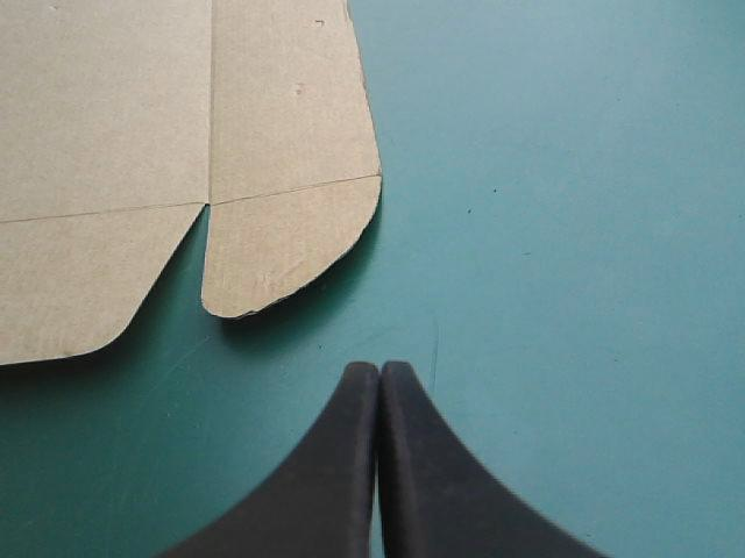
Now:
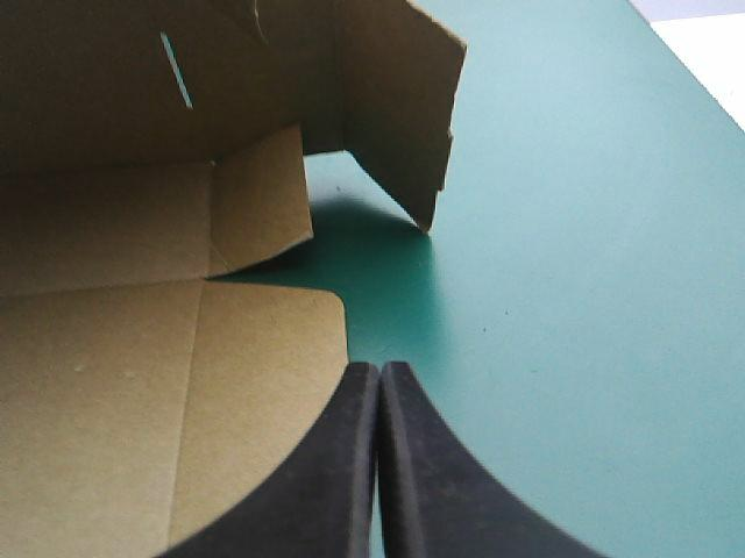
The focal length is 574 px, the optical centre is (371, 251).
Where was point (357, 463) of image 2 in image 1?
on the gripper
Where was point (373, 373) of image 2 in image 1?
on the gripper
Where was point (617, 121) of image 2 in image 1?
out of view
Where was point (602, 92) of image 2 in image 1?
out of view
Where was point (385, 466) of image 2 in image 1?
on the gripper
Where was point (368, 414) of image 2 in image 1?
on the gripper
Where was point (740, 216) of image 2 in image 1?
out of view
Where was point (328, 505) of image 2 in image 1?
on the gripper
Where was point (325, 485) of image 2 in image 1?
on the gripper
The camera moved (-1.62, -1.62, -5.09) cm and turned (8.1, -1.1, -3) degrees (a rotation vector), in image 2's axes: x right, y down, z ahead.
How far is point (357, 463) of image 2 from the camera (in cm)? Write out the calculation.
Match in image 1: it moves with the camera, so can't triangulate
Estimated depth ≈ 8.1 cm
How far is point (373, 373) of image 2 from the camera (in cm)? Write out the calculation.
Match in image 1: it moves with the camera, so can't triangulate
Estimated depth ≈ 11.0 cm
